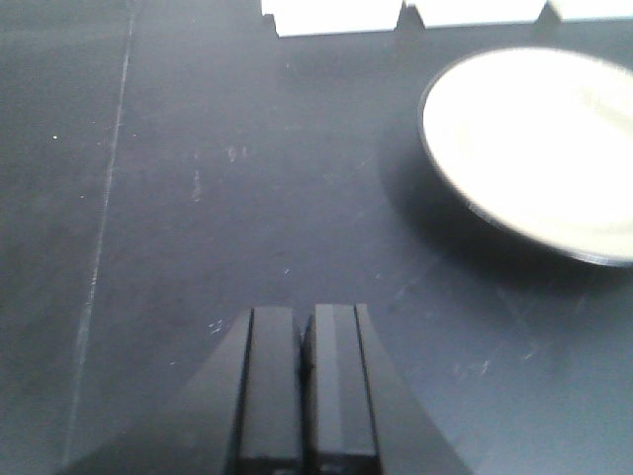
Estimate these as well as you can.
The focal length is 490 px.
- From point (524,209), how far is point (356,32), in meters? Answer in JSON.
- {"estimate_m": 0.298}
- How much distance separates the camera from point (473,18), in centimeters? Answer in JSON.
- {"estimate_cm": 54.7}
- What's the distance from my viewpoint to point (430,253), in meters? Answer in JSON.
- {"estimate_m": 0.364}
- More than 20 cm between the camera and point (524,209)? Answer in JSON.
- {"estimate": true}
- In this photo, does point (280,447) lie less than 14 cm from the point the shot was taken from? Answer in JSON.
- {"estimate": true}
